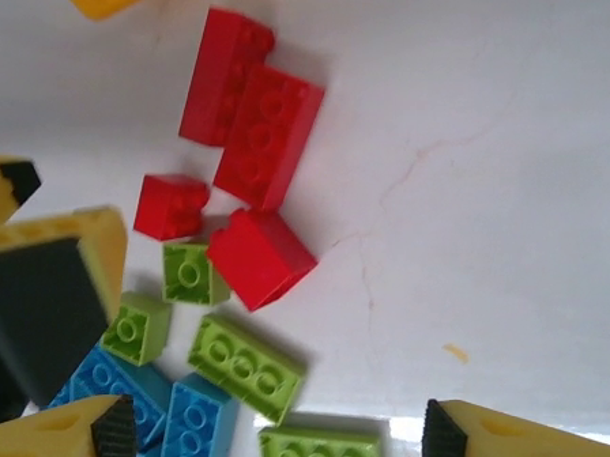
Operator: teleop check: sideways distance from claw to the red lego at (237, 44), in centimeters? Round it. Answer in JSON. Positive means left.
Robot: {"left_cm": 2}
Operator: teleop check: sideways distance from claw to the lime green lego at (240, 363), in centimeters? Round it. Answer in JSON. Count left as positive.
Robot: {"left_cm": 2}
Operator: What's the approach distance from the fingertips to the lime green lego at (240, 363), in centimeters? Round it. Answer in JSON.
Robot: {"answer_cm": 16}
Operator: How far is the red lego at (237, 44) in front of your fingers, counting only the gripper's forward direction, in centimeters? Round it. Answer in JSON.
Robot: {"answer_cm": 19}
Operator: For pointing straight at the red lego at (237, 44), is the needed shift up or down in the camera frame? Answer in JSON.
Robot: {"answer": "up"}
